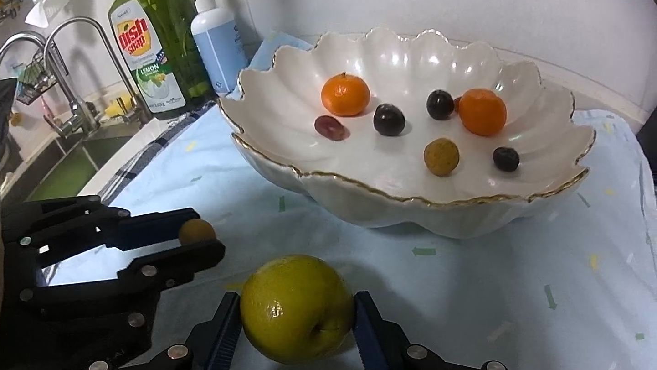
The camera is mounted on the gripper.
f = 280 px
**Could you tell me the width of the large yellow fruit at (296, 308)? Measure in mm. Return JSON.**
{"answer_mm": 43}

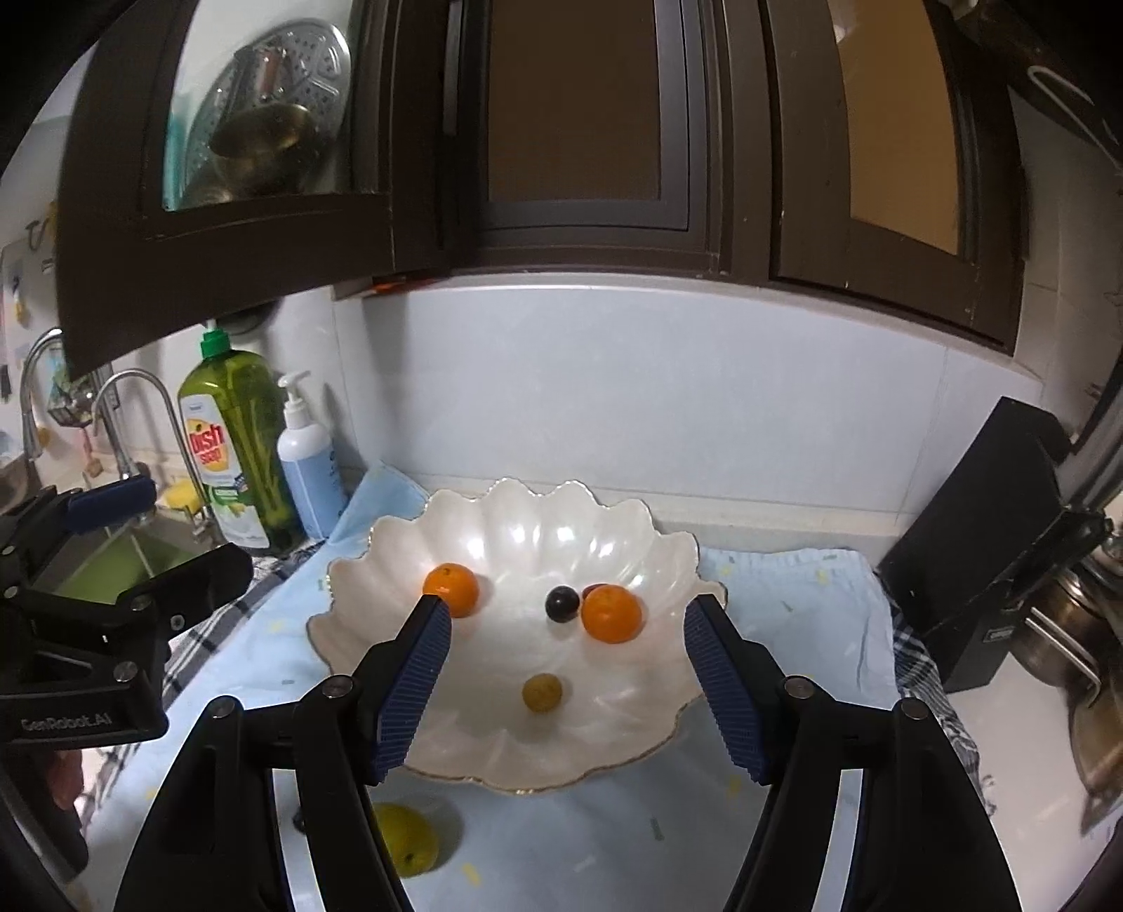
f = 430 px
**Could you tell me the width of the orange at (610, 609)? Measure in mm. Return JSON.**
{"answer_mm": 46}

